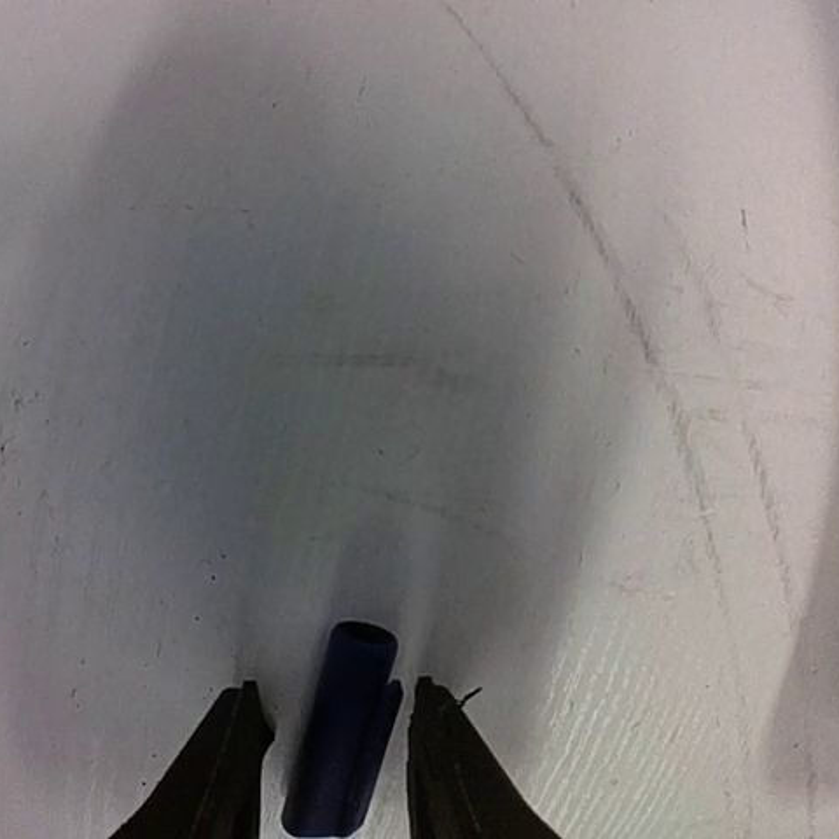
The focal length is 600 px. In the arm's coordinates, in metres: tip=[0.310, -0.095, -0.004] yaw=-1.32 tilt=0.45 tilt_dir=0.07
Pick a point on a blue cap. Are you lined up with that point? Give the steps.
Blue cap: at (343, 734)
Going straight down, the gripper lands at: (343, 709)
Offset right in the image: about -0.001 m
Offset up in the image: about -0.004 m
Image right, in the arm's axes = (cos(yaw), sin(yaw)) = (cos(-1.32), sin(-1.32)) = (0.248, -0.969)
Image up, in the arm's axes = (-sin(yaw), cos(yaw)) = (0.969, 0.248)
Move = offset right * image right + offset up * image up = -0.001 * (0.248, -0.969) + (-0.004) * (0.969, 0.248) = (-0.004, 0.000) m
Target = tip + move = (0.310, -0.095) + (-0.004, 0.000) = (0.306, -0.095) m
Distance to move = sqrt((-0.004)^2 + 0.000^2) = 0.004 m
Lined up (within 0.02 m)? 0.004 < 0.02, so yes
